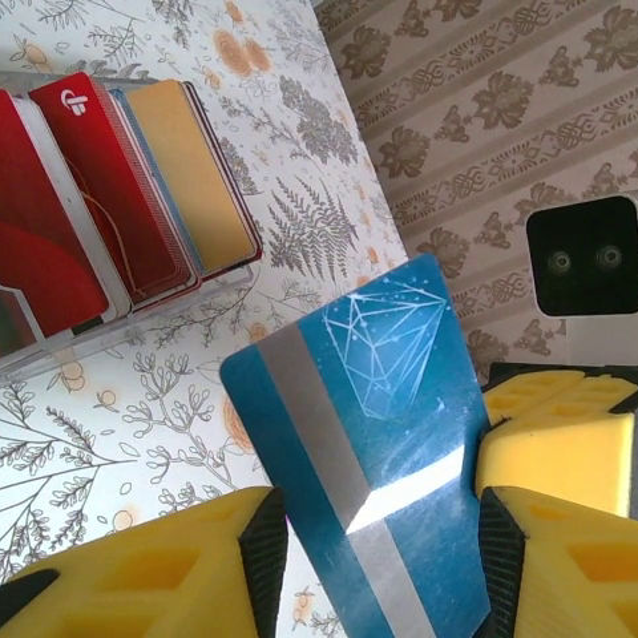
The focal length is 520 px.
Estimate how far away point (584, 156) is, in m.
0.580
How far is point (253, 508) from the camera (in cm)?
7.9
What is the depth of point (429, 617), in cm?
11.1
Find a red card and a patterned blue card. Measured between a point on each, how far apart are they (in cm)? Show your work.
Red card: at (76, 106), depth ≈ 19.9 cm
Patterned blue card: at (358, 399), depth ≈ 10.1 cm
Offset in the image plane ≈ 14.9 cm
Depth offset = 19.9 - 10.1 = 9.8 cm
Total distance = √(offset in the image plane² + depth offset²) = √(14.9² + 9.8²) = 17.8 cm
